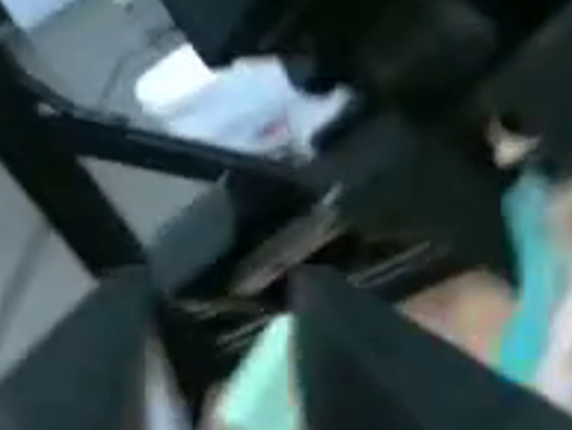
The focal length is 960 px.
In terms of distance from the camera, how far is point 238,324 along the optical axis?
27.57 inches

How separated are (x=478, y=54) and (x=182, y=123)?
206.3 centimetres

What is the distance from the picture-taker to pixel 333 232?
9.69 inches

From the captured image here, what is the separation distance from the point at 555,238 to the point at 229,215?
0.262 feet

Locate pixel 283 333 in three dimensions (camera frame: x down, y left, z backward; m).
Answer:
(0.072, 0.005, -0.607)

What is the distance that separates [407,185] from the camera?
0.206 m

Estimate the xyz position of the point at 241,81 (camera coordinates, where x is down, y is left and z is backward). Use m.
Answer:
(-0.305, 0.108, -2.187)

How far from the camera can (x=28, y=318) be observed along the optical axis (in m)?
3.063

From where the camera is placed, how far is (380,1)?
20.4 centimetres

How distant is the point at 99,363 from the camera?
79 millimetres

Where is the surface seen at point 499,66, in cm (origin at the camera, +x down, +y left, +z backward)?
(-3.0, -4.2, -20.1)

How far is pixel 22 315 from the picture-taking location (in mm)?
3101

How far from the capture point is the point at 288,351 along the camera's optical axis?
60.4cm

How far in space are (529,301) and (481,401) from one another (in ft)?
0.338

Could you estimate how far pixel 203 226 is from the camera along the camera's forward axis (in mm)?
238
